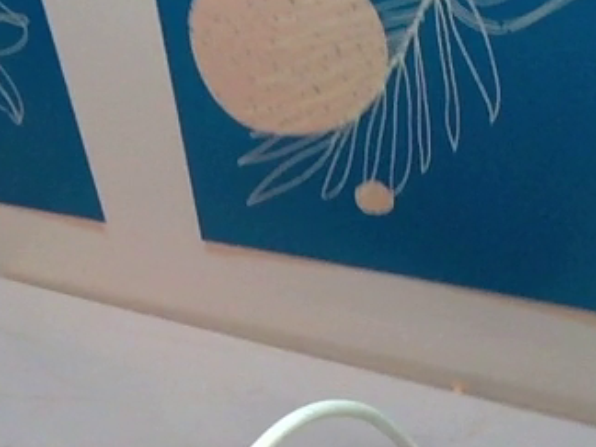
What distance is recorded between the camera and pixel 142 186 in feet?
2.485

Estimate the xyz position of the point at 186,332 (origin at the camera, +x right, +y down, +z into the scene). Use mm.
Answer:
(-133, 129, 844)

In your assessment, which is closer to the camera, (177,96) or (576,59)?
(576,59)

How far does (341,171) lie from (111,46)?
241mm

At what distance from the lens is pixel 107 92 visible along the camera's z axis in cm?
69.5

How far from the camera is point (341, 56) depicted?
59.0 centimetres

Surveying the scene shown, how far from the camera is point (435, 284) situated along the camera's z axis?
0.697 meters

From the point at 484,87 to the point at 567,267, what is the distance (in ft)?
0.582

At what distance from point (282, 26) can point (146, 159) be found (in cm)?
22.0

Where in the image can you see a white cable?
[326, 409]

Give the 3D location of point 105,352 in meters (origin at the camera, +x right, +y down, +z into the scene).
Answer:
(-0.226, 0.151, 0.823)

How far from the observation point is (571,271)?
638mm

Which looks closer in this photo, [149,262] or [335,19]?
[335,19]

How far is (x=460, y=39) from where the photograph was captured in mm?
551

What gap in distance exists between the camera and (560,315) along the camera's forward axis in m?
0.670

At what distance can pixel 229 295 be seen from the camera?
0.811 m

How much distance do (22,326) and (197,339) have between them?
0.751 feet

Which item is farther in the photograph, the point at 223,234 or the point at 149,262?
the point at 149,262
